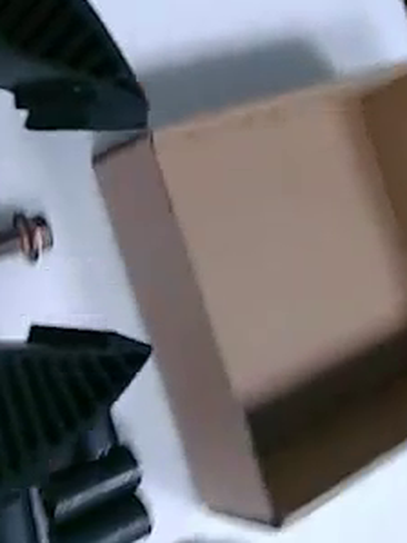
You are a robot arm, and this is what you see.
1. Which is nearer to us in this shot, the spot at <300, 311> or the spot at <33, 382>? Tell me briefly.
That would be the spot at <33, 382>.
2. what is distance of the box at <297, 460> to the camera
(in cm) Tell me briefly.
Approximately 35.5 centimetres.
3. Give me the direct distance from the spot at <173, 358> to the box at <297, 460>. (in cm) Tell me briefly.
roughly 7.2 centimetres
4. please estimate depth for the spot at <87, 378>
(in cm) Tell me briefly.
That's 11.6 centimetres.
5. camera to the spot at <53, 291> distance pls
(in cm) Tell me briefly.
Close to 32.7 centimetres.
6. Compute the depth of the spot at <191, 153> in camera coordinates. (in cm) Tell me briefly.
Close to 36.3 centimetres.
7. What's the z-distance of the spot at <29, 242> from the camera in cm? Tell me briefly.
I'd say 30.9 centimetres.
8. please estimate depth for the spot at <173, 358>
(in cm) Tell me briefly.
I'd estimate 33.1 centimetres.
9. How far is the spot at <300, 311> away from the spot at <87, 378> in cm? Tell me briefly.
Around 27.6 centimetres, point to point.
